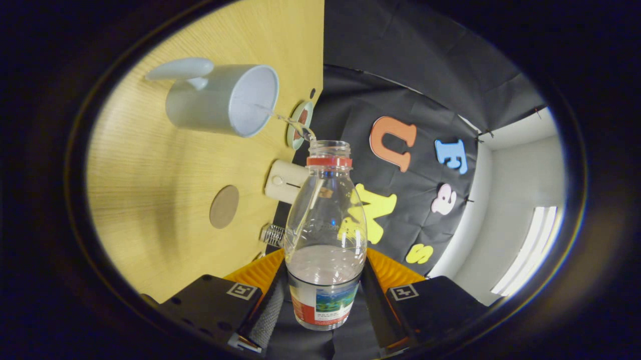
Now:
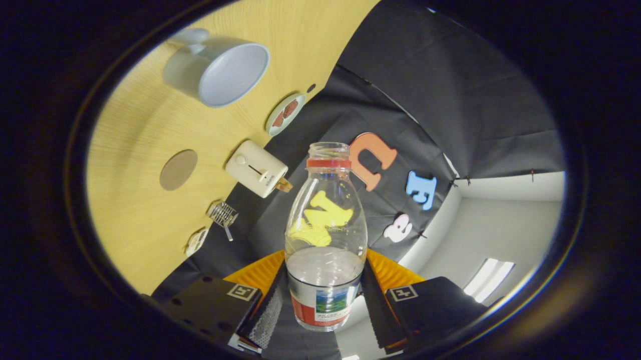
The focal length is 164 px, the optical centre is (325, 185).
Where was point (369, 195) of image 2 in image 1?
[406, 175]
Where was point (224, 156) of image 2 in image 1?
[260, 181]
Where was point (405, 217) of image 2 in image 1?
[447, 186]
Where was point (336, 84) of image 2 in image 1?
[333, 82]
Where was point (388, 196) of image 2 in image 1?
[424, 171]
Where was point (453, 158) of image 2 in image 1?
[469, 116]
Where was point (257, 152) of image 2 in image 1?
[290, 168]
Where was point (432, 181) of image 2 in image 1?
[459, 143]
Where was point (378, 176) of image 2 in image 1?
[408, 154]
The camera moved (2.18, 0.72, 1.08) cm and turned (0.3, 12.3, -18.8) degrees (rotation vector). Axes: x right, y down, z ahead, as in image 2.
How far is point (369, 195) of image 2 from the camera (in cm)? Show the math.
Match in image 1: (406, 175)
Lens distortion: too large to triangulate
Estimated depth ≈ 98.1 cm
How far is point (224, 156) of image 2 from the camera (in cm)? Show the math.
Match in image 1: (260, 181)
Lens distortion: too large to triangulate
Estimated depth ≈ 39.0 cm
